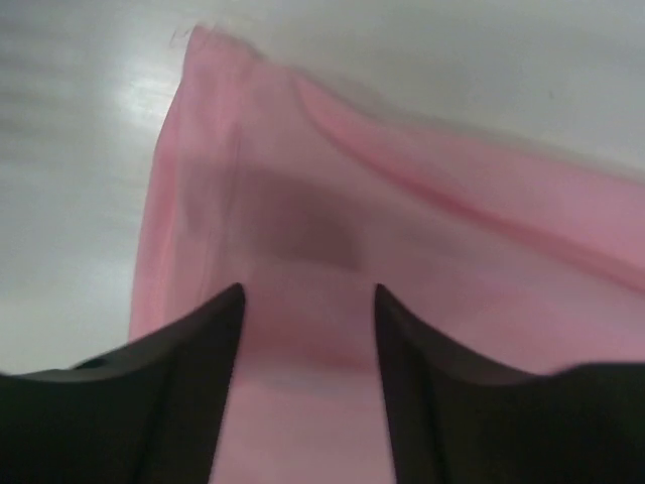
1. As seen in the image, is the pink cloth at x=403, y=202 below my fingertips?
No.
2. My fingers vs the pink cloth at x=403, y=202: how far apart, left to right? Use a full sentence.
The left/right gap between the gripper fingers and the pink cloth at x=403, y=202 measures 3.9 centimetres to the right.
